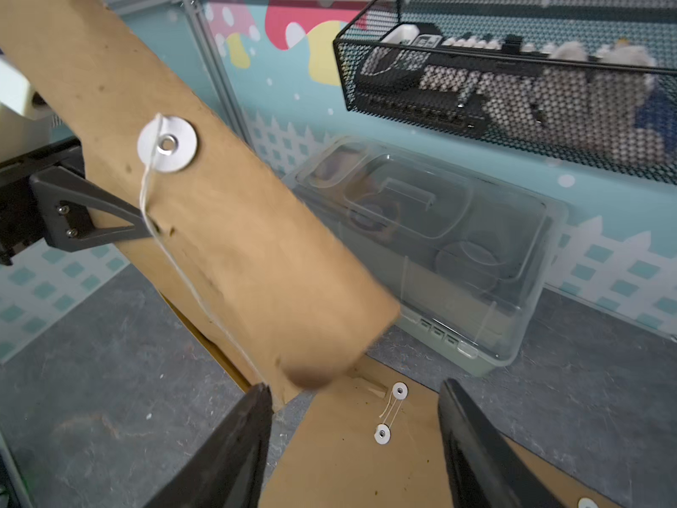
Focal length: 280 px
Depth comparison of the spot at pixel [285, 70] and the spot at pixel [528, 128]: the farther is the spot at pixel [285, 70].
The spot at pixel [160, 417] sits 19.3 inches from the camera.
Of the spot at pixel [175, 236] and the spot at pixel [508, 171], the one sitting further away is the spot at pixel [508, 171].
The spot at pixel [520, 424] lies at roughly 16.1 inches from the camera.
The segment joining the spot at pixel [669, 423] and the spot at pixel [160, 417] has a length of 30.3 inches.
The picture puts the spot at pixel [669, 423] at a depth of 15.1 inches.
